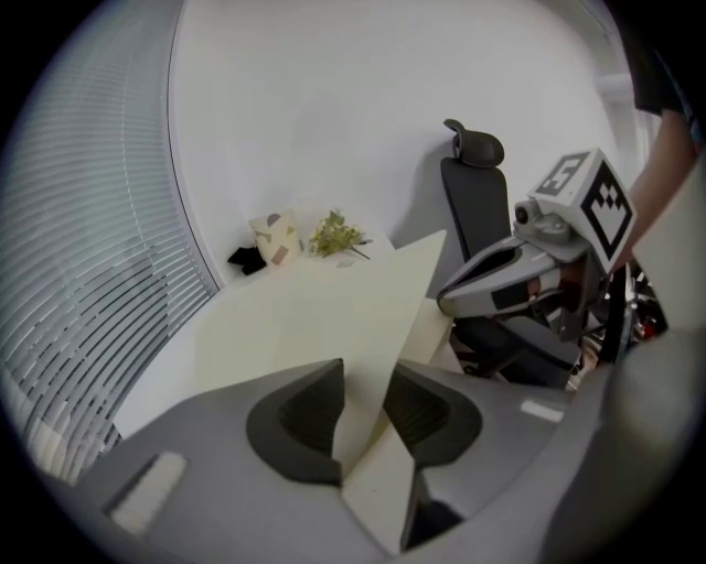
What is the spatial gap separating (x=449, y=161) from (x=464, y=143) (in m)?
0.111

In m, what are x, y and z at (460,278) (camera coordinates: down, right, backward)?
(-0.002, 0.108, -0.154)

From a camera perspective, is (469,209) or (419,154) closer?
(469,209)

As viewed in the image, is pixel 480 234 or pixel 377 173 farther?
pixel 377 173

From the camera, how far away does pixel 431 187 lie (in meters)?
0.606

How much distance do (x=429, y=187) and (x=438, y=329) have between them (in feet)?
2.215

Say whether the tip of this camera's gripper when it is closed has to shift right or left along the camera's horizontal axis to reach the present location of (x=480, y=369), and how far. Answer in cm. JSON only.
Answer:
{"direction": "right", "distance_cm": 42.3}

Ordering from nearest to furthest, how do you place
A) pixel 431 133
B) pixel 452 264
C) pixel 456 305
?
pixel 456 305 → pixel 431 133 → pixel 452 264

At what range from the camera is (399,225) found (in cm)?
68.1

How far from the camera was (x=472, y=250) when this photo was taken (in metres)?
0.455

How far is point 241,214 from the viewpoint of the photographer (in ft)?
1.988

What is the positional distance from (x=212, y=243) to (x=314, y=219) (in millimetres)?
405

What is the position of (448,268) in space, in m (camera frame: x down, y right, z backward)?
(-0.061, 0.461, -0.760)

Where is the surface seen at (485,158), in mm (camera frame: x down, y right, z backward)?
(-471, 500, -449)

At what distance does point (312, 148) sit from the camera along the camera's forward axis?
0.532 m

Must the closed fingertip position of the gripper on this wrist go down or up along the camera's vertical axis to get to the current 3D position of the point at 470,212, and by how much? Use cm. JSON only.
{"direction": "up", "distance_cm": 27.3}

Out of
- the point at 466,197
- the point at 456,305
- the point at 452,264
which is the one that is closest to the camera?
the point at 456,305

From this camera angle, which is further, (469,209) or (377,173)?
(377,173)

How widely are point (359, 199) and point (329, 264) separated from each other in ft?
1.088

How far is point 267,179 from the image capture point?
580mm

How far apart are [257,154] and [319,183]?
0.977 ft

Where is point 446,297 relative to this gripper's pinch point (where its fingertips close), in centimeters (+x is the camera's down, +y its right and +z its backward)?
(-3.7, 7.9, -3.7)

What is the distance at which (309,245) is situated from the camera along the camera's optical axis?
23.06 inches

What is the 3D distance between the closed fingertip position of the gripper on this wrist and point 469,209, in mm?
562

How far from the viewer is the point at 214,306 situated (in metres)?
0.382

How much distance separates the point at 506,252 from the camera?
135mm

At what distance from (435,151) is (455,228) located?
0.347m
